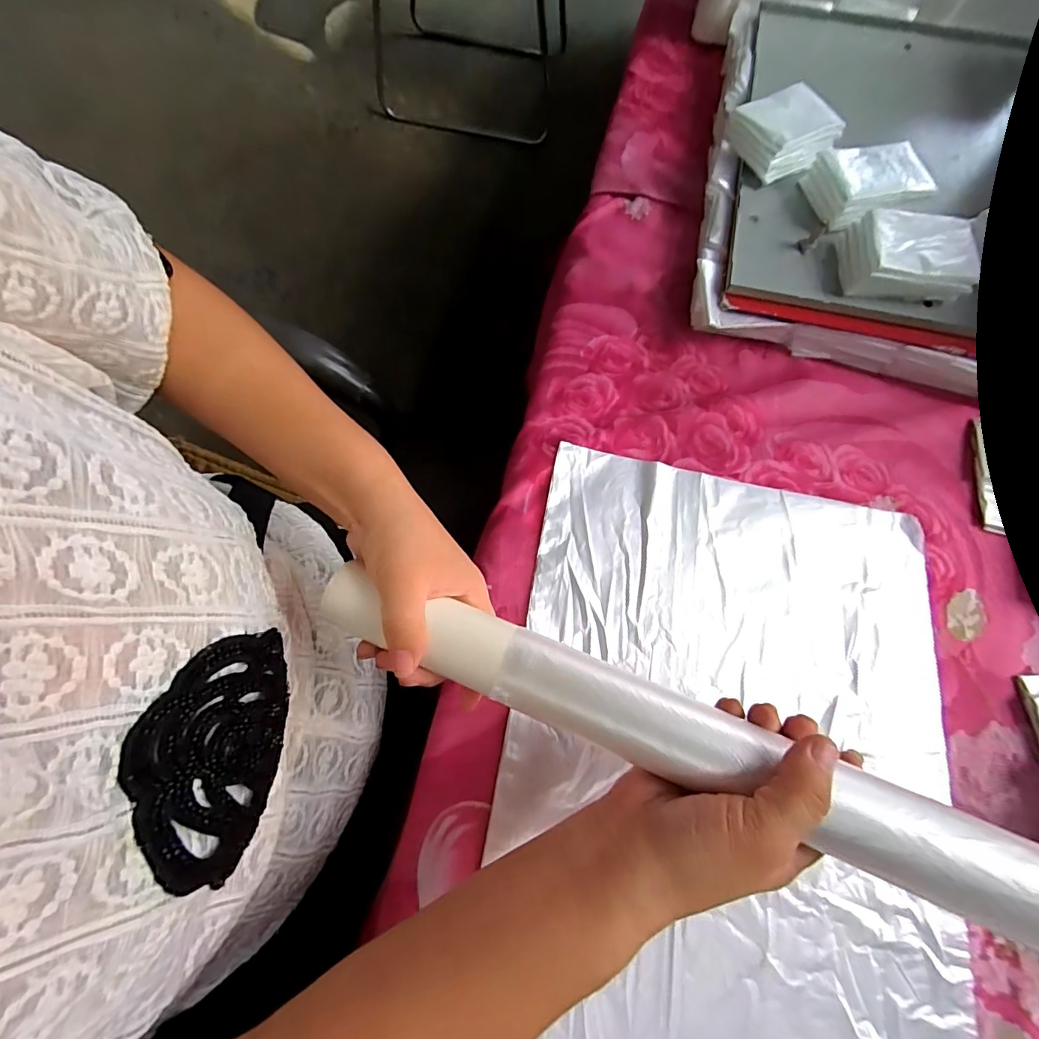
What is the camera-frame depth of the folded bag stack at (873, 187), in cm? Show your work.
Edges: (806, 200), (919, 158)
True size across the view ≈ 10.3 cm
Size in the image = sqrt((919 - 806)^2 + (200 - 158)^2) = 121 px
Focal length ≈ 470 px
Depth = focal length * true size / size in the image = 470 * 10.3 / 121 = 40.0 cm
